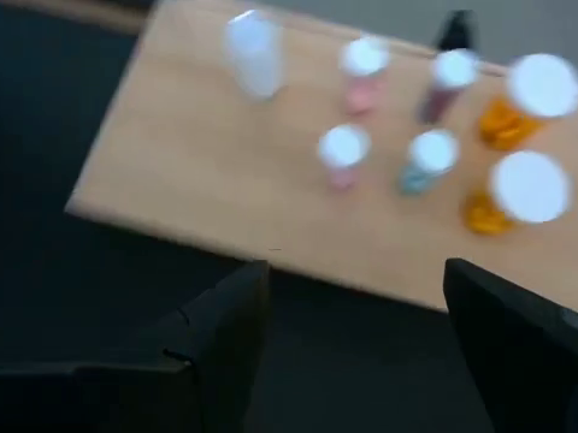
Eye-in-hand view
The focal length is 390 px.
Setting something down next to the white bottle located at (x=252, y=35) but not between the white bottle located at (x=252, y=35) and the white cap located at (x=530, y=179), which side of the white bottle located at (x=252, y=35) should it go, left or right?

left

For someone facing the camera, would it be right to tell them the white cap located at (x=530, y=179) is on their left compared to the white bottle located at (x=252, y=35)?

yes

